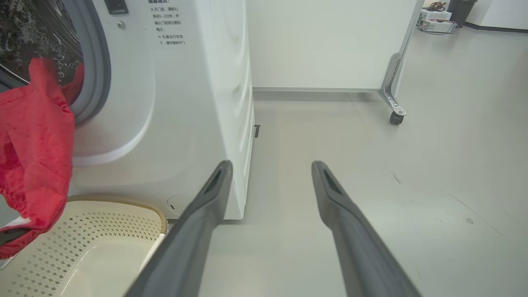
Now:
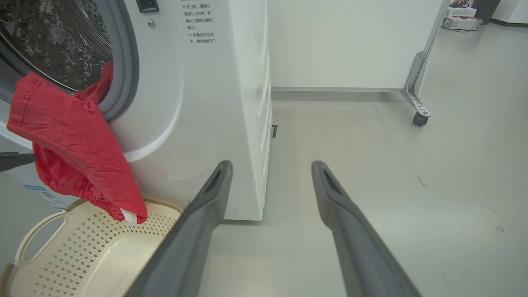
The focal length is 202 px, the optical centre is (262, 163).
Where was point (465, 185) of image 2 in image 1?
[437, 180]
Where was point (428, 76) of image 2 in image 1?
[405, 77]
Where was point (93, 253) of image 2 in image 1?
[70, 258]
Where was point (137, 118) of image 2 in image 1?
[111, 118]
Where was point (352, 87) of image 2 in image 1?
[332, 87]
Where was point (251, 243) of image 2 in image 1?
[233, 242]
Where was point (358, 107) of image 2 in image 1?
[338, 107]
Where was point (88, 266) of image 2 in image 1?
[65, 271]
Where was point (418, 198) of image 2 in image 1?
[393, 194]
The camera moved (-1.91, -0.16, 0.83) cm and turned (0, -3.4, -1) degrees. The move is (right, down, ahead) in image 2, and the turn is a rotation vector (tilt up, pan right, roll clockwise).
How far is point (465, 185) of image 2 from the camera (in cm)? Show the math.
Same point in image 1: (437, 180)
Lens distortion: too large to triangulate
Depth by eye ≈ 55.2 cm
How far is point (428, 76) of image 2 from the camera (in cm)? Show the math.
Same point in image 1: (405, 77)
Lens distortion: too large to triangulate
Depth by eye ≈ 109.4 cm
